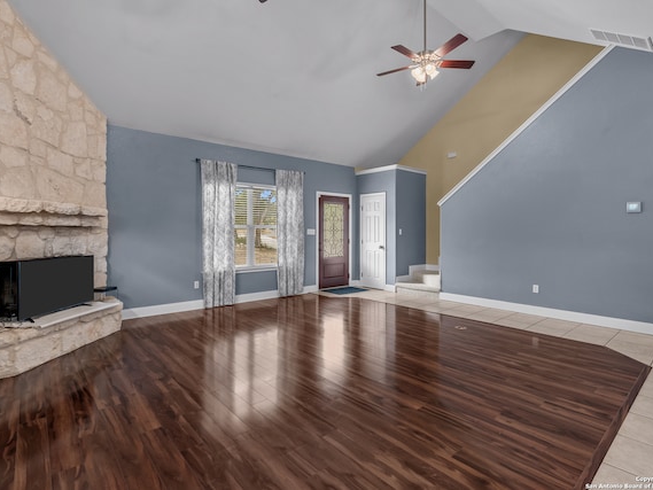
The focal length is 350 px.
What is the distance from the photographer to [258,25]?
4.38 meters

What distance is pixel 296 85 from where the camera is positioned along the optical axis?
5.49m

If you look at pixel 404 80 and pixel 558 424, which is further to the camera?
pixel 404 80

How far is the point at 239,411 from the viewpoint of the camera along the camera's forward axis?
250 centimetres

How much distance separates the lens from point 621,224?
4.70 m

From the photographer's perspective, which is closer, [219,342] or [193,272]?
[219,342]

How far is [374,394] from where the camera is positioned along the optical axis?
2.79m

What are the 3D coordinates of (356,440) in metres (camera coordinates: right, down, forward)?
(0.18, 1.19, 2.17)

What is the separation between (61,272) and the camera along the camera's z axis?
151 inches

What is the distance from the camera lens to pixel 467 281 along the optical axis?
623 centimetres

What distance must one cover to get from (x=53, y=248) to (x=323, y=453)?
12.7 feet

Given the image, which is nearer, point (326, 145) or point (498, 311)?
point (498, 311)

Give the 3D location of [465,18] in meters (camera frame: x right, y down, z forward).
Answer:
(2.16, -3.53, 5.58)

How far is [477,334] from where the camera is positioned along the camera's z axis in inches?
175

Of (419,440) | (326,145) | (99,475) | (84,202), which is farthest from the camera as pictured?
(326,145)

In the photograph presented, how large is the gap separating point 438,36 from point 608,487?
20.6 ft

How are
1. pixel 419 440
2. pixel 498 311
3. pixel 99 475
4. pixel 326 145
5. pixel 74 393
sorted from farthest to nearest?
1. pixel 326 145
2. pixel 498 311
3. pixel 74 393
4. pixel 419 440
5. pixel 99 475

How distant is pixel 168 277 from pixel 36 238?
1.94 meters

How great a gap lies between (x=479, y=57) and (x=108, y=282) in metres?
7.59

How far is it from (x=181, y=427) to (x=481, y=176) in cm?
564

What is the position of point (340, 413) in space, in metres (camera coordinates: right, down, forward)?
(0.10, 1.19, 2.49)

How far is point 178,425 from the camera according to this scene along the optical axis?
7.58ft

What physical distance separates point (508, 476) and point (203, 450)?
1670 mm
